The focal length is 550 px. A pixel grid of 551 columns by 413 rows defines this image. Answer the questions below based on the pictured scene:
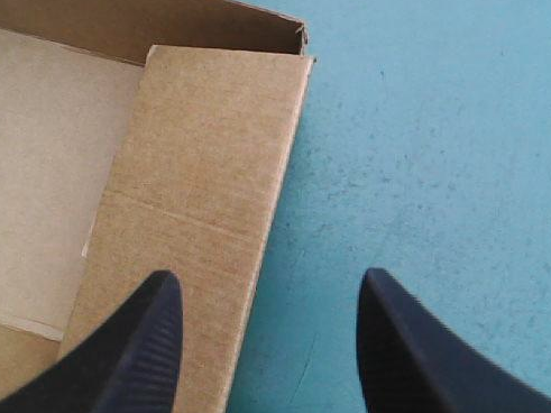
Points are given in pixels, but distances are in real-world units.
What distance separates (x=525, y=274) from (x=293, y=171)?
150 mm

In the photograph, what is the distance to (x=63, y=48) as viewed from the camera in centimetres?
35.6

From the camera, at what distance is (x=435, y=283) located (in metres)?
0.339

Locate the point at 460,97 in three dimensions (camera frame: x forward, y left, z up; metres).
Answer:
(0.351, -0.117, 0.069)

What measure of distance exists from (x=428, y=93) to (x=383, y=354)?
0.279 m

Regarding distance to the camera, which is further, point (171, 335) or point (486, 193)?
point (486, 193)

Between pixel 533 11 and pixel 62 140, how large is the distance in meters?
0.313

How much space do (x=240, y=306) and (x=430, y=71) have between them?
218 millimetres

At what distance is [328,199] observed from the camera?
345 mm

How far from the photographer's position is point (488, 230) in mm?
342

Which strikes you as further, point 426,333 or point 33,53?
point 33,53

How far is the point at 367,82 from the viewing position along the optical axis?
1.156ft

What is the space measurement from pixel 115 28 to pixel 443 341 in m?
0.271

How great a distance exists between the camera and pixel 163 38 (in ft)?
0.973

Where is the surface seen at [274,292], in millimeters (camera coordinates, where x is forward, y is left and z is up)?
(339, 1, -51)

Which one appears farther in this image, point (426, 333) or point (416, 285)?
point (416, 285)

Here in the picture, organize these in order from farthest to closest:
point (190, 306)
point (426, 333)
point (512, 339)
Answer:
point (512, 339) → point (190, 306) → point (426, 333)

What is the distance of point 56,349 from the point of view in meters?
0.322

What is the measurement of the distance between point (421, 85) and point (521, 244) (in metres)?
0.113

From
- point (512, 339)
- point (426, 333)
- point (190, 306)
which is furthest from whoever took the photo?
point (512, 339)

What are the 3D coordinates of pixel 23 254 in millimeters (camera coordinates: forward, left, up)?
(343, 156, -29)

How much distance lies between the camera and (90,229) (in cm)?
34.5

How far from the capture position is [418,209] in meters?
0.344
